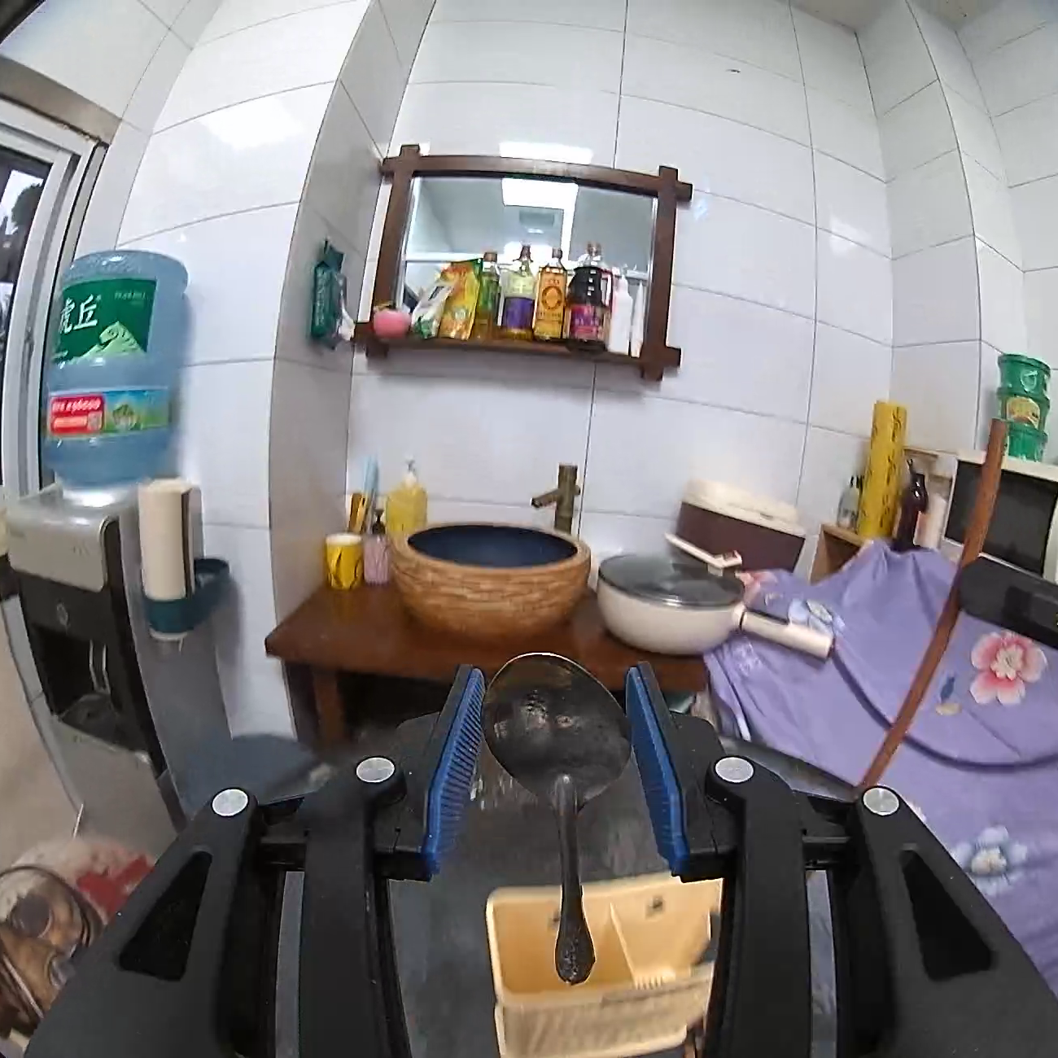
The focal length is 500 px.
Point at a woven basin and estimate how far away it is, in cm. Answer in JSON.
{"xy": [489, 578], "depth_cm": 79.7}
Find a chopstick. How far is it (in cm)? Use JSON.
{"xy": [975, 525], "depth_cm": 11.5}
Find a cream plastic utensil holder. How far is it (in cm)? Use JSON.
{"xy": [526, 936], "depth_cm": 21.9}
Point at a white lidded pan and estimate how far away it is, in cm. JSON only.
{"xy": [671, 602], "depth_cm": 81.7}
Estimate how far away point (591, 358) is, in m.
1.059
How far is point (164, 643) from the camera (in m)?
0.610
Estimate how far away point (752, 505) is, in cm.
103.0
